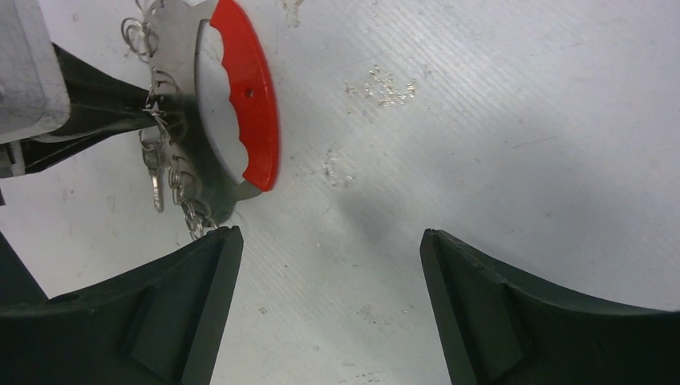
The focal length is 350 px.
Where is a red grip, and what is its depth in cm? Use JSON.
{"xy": [244, 62], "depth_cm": 20.9}
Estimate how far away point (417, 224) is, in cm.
18.5
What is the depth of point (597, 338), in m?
0.051
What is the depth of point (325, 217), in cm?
20.5
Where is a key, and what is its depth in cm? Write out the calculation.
Pixel: (149, 148)
Endpoints: (150, 144), (156, 210)
Apparent size = √((156 − 150)² + (210 − 144)²) = 66 px
Actual size ≈ 4.8 cm
Depth = focal length × actual size ÷ apparent size = 350 × 4.8 ÷ 66 = 25.5 cm
